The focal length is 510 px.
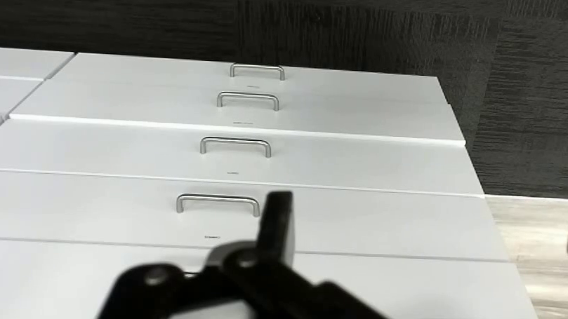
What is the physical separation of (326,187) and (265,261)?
646 millimetres

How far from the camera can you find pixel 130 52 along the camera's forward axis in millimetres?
1257

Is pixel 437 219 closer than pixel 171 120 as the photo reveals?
Yes

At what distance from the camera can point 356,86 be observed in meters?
1.053

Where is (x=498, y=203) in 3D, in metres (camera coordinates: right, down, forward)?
(0.612, 0.127, 1.420)

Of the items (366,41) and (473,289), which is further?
(366,41)

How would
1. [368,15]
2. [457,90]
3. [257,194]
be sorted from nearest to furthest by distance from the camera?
[257,194] < [368,15] < [457,90]

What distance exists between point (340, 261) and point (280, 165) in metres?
0.225

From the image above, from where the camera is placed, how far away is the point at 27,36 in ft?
4.121

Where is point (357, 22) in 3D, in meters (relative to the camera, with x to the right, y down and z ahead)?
(0.168, -0.315, 1.166)

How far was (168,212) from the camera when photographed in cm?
70.7

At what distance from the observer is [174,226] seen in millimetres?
682

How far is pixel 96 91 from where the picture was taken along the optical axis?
99.5 cm

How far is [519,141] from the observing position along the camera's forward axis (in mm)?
1305

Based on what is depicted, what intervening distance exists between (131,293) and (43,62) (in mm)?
1113

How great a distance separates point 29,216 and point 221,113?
35.6cm

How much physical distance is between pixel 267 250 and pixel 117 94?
923 millimetres

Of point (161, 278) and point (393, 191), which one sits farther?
point (393, 191)

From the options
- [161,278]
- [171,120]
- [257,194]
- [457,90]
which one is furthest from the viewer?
[457,90]

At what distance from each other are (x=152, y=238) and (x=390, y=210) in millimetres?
319

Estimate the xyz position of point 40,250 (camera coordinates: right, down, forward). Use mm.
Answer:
(-285, 108, 642)

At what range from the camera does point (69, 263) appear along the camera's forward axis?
0.625 metres

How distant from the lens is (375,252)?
64.4 centimetres
